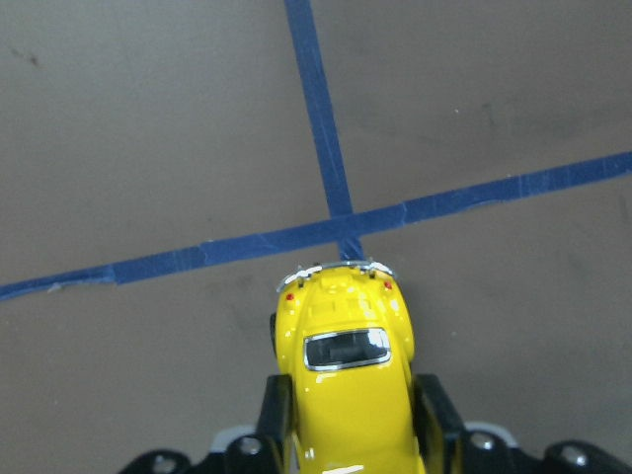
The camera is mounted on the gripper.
Estimate depth: the point at <200, 405>. [cm]
Answer:
20.8 cm.
The point at <283, 123> and the point at <574, 62>: distance? [cm]
Answer:
12.2 cm.
What's the spatial distance between the point at <117, 96> and the point at <235, 146>? [cm]
Answer:
5.2 cm.
